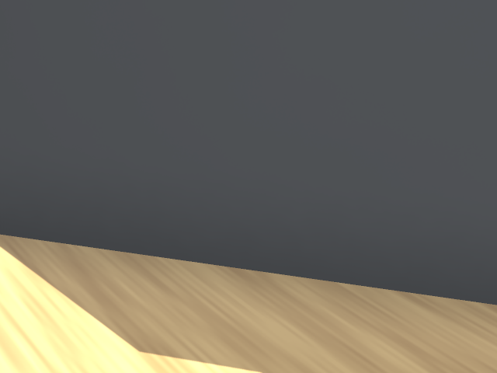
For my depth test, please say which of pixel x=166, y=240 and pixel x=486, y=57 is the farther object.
pixel x=166, y=240
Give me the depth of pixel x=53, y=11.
14.4 inches
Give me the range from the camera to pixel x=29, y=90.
14.9 inches
